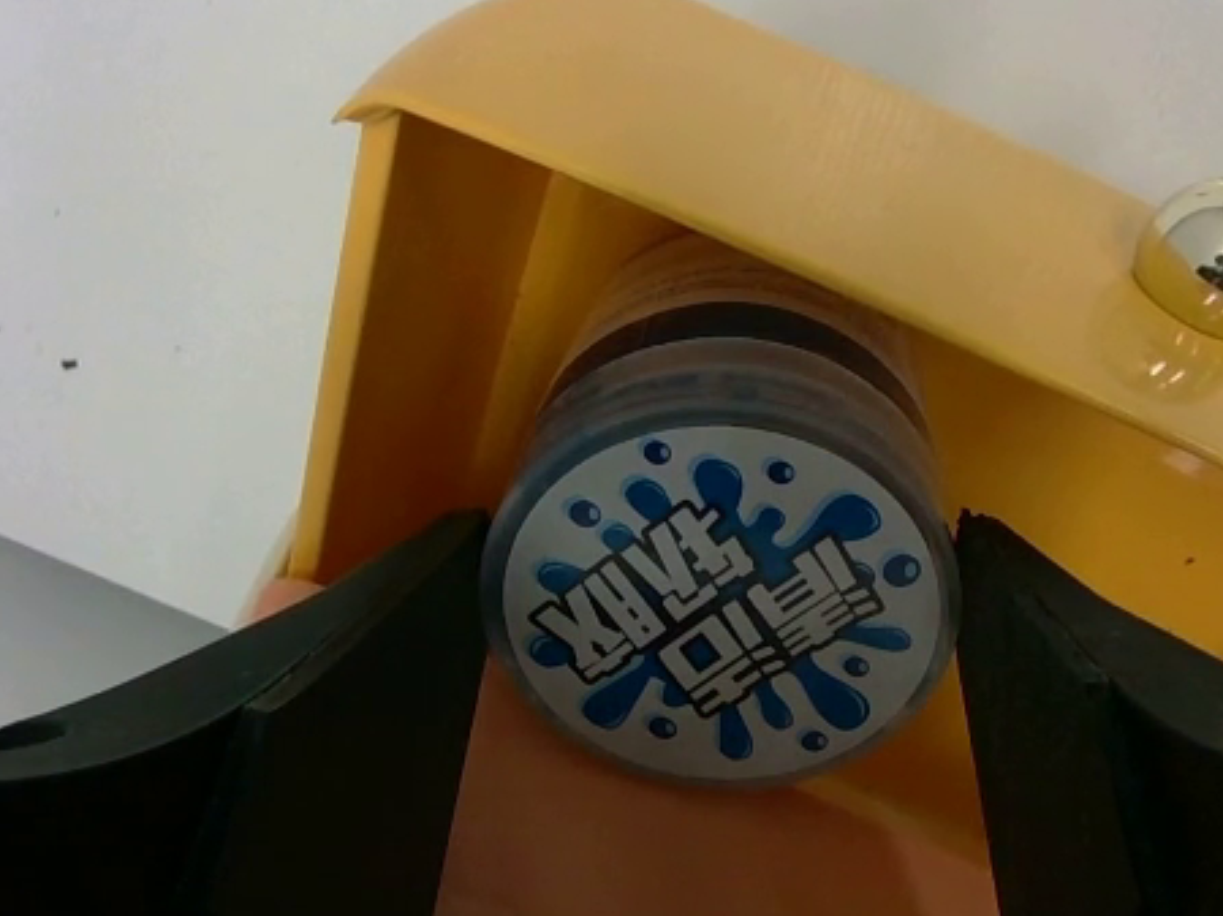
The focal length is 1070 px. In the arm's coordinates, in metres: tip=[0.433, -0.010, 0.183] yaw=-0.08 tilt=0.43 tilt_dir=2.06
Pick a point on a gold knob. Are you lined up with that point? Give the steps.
Gold knob: at (1221, 259)
Where the gripper would land: (714, 544)
Offset right in the image ≈ 0.063 m
Offset up in the image ≈ 0.036 m
Image right, in the arm's axes = (cos(yaw), sin(yaw)) = (cos(-0.08), sin(-0.08)) = (0.997, -0.080)
Image up, in the arm's axes = (-sin(yaw), cos(yaw)) = (0.080, 0.997)
Move = offset right * image right + offset up * image up = 0.063 * (0.997, -0.080) + 0.036 * (0.080, 0.997) = (0.066, 0.031) m
New position = tip + move = (0.433, -0.010) + (0.066, 0.031) = (0.499, 0.021) m
Length of the move = sqrt(0.066^2 + 0.031^2) = 0.073 m
Lined up (within 0.02 m)? 0.073 >= 0.02, so no
